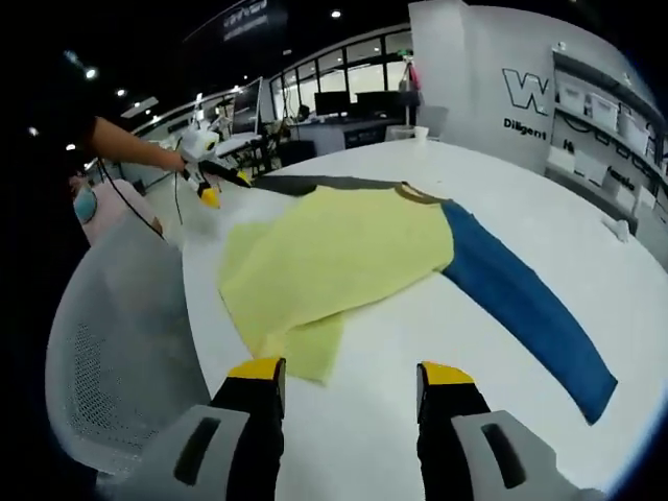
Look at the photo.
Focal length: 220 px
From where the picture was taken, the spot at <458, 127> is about 199cm away.
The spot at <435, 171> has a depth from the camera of 57cm.
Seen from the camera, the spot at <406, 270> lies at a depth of 27cm.
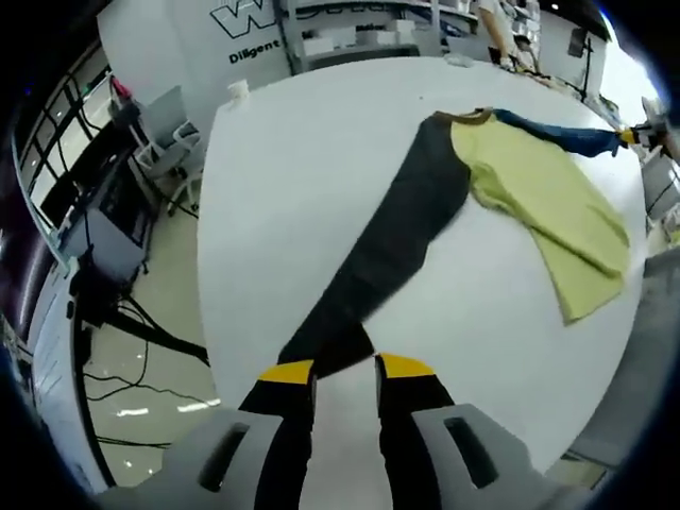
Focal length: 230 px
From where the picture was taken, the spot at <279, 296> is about 20cm away.
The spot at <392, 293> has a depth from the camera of 19cm.
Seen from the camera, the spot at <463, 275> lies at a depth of 18cm.
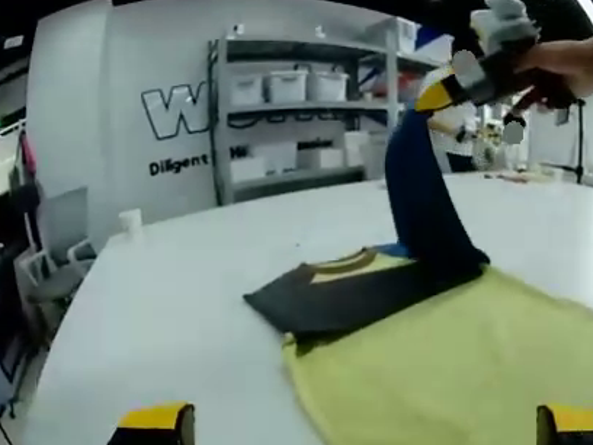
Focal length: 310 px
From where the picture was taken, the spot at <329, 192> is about 115cm away.
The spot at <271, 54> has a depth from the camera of 247cm.
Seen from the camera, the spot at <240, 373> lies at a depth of 27cm.
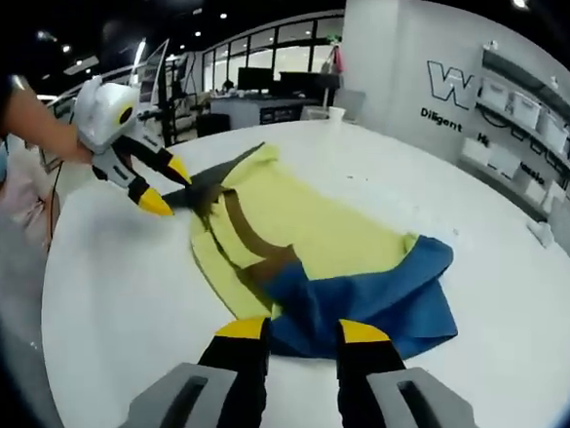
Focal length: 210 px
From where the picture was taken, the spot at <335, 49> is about 185cm away.
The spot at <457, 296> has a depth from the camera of 16cm.
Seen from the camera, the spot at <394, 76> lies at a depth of 173cm.
